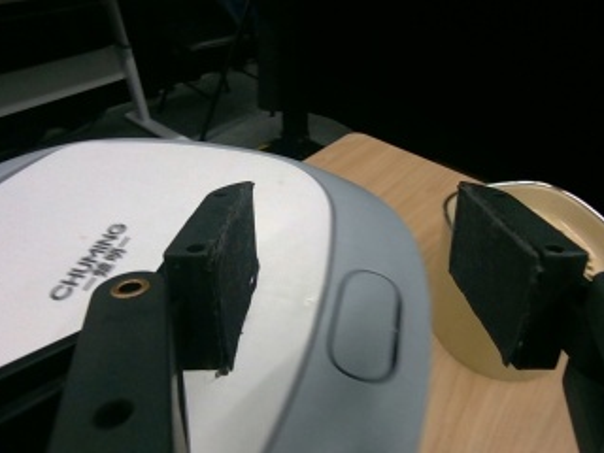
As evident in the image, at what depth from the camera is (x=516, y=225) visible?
83 millimetres

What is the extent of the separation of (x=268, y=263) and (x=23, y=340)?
3.07 inches

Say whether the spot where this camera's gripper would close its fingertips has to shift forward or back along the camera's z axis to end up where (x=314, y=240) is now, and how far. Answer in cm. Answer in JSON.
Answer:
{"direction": "forward", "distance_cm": 4.6}

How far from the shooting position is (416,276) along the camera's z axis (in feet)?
0.491

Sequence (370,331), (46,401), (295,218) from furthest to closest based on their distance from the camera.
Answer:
(295,218)
(370,331)
(46,401)

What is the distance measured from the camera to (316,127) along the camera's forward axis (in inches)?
72.48

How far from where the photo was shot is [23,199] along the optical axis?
17.3cm

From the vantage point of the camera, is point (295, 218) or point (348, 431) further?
point (295, 218)

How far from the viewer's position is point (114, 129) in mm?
2103

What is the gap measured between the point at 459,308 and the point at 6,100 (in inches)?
76.19

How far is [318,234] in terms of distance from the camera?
159 millimetres

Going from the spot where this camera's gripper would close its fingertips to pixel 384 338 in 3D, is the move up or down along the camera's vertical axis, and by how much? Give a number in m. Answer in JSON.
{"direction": "down", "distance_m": 0.033}

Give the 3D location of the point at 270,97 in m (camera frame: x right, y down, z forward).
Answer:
(-0.129, -0.548, 1.748)

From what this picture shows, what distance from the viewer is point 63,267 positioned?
14.7 centimetres

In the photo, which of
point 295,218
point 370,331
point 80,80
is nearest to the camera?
point 370,331

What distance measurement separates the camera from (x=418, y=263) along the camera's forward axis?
0.155m

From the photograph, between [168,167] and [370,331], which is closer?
[370,331]

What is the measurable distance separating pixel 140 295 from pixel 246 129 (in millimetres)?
2043

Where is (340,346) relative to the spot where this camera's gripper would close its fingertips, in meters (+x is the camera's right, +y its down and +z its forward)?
(-0.005, 0.033, 0.010)

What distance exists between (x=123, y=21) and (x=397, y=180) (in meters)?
1.905

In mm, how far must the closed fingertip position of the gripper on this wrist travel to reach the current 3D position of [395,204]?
481

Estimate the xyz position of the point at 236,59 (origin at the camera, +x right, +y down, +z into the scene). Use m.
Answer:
(-0.347, -0.902, 2.234)

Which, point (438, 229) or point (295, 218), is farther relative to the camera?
point (438, 229)

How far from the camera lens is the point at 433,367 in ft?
1.269

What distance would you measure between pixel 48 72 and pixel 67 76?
7.0 cm

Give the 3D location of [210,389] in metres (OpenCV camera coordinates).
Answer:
(-0.025, 0.044, 0.112)

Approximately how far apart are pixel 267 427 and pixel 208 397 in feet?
0.060
